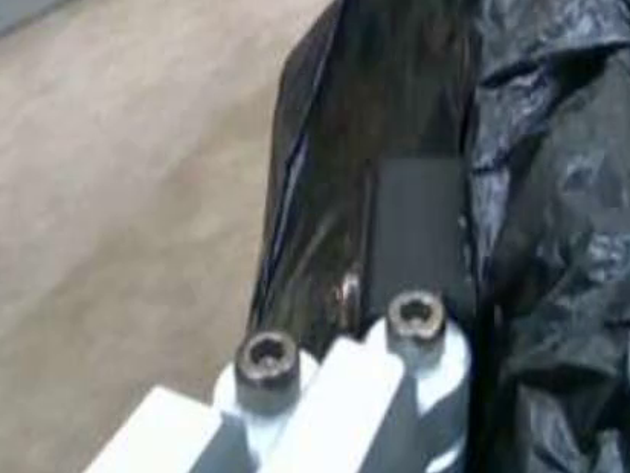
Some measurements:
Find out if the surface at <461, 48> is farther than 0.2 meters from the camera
No.
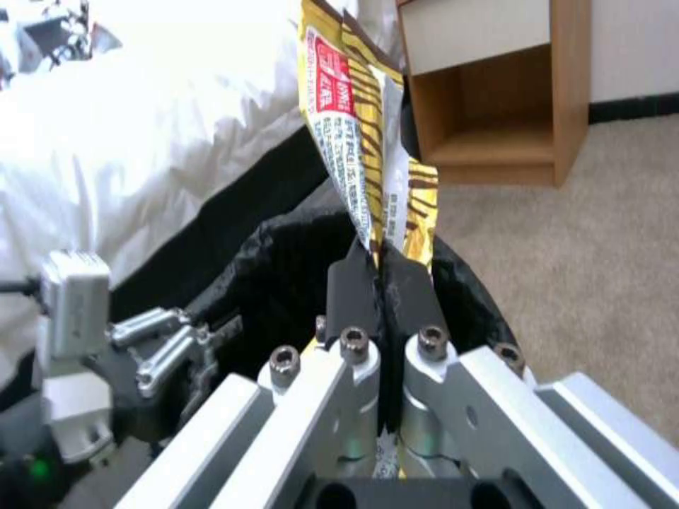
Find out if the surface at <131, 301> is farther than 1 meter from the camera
No.
